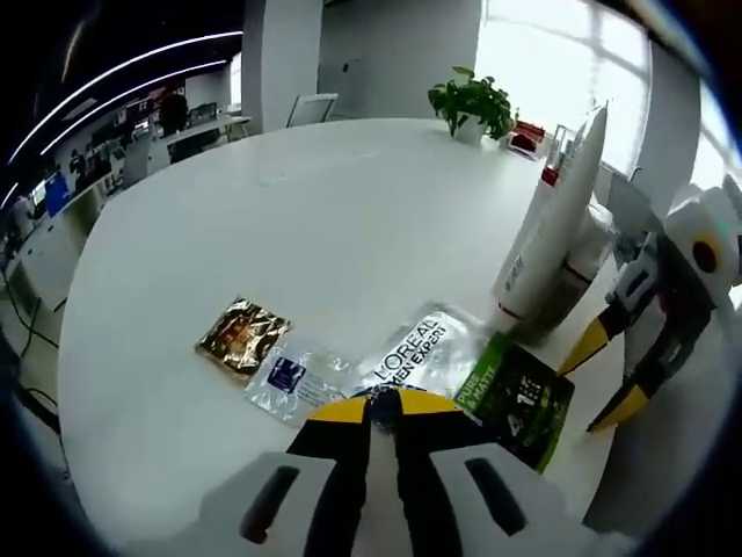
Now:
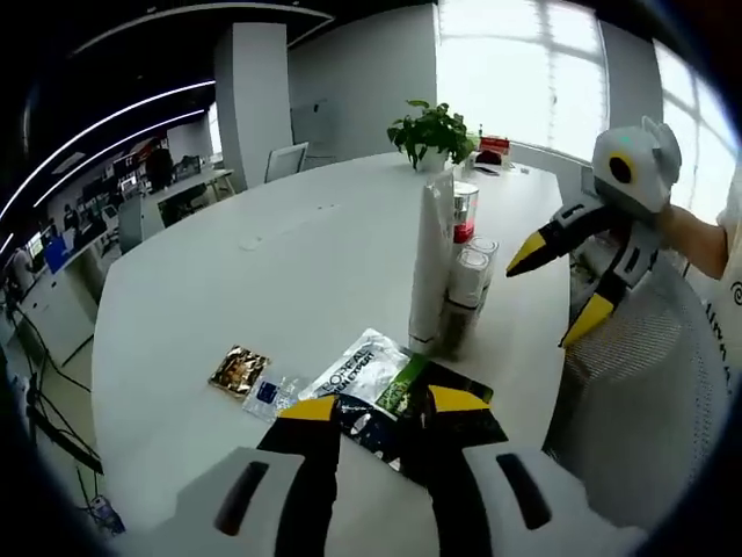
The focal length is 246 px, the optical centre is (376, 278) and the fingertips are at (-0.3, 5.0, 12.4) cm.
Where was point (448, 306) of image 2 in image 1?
[563, 275]
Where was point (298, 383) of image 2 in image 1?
[338, 364]
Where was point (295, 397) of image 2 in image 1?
[332, 386]
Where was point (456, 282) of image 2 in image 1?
[581, 246]
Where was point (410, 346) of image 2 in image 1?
[493, 322]
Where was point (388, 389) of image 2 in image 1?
[469, 380]
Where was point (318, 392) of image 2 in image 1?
[368, 380]
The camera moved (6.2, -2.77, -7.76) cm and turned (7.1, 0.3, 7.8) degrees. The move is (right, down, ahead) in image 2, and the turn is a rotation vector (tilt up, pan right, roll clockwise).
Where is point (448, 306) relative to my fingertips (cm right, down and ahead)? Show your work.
Match in image 1: (563, 275)
Lens distortion: too large to triangulate
Estimated depth ≈ 20.9 cm
Right of the camera ≈ 6.3 cm
Down from the camera ≈ 2.5 cm
Offset = (right, down, depth) - fingertips = (6.3, 2.5, 20.9) - (-0.3, 5.0, 12.4) = (6.6, -2.5, 8.5) cm
Would the fingertips close on that exact spot? no
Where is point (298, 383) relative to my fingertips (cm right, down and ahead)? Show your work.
Match in image 1: (338, 364)
Lens distortion: too large to triangulate
Estimated depth ≈ 22.9 cm
Right of the camera ≈ -8.2 cm
Down from the camera ≈ 11.0 cm
Offset = (right, down, depth) - fingertips = (-8.2, 11.0, 22.9) - (-0.3, 5.0, 12.4) = (-7.9, 6.0, 10.5) cm
Would the fingertips close on that exact spot? no
